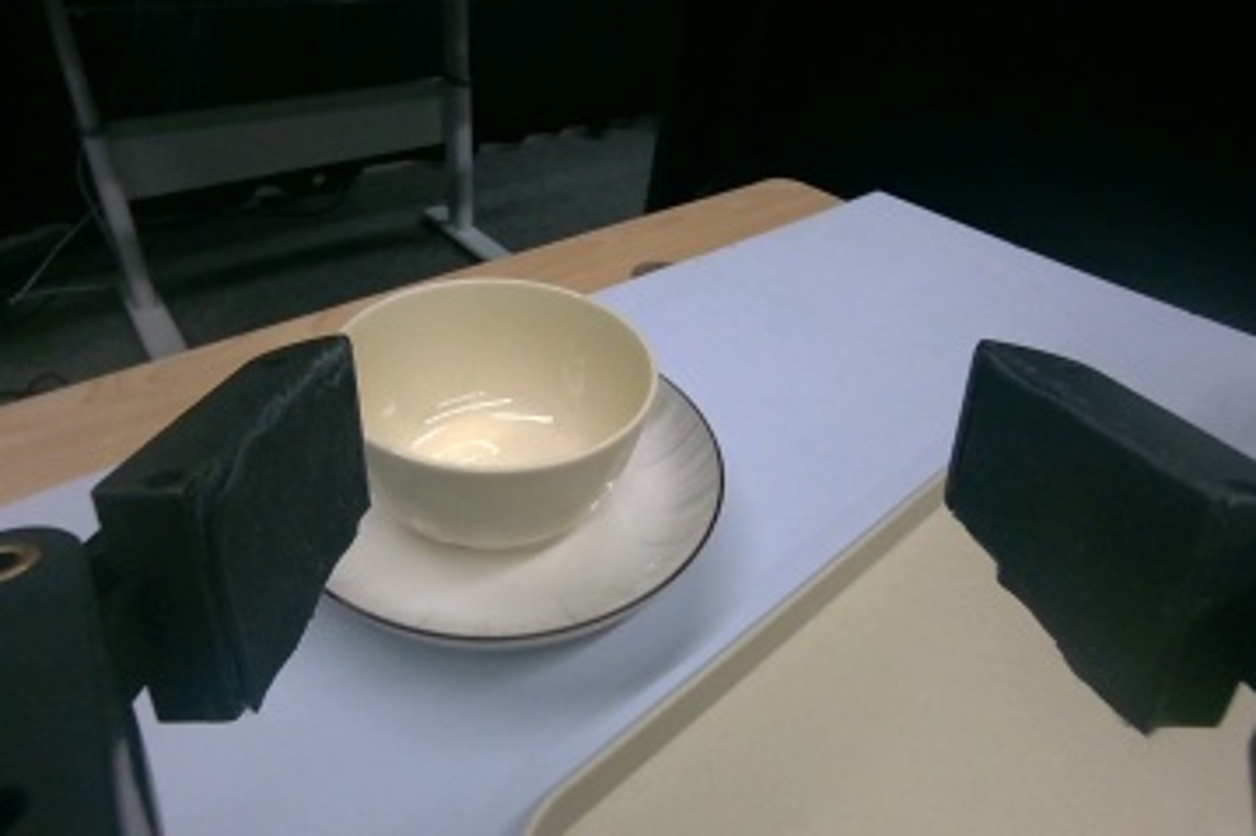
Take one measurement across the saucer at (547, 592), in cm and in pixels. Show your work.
Actual size ≈ 14.4 cm
Edge pixels: (376, 618), (721, 464)
Apparent size = √((721 - 376)² + (618 - 464)²) = 378 px
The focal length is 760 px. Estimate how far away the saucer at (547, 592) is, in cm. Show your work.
Distance = focal length · actual size / apparent size = 760 · 14.4 / 378 = 29.0 cm
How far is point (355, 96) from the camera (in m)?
1.600
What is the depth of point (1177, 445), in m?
0.075
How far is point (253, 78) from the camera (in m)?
1.550
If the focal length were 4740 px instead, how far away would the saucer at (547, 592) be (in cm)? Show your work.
Distance = focal length · actual size / apparent size = 4740 · 14.4 / 378 = 180.6 cm
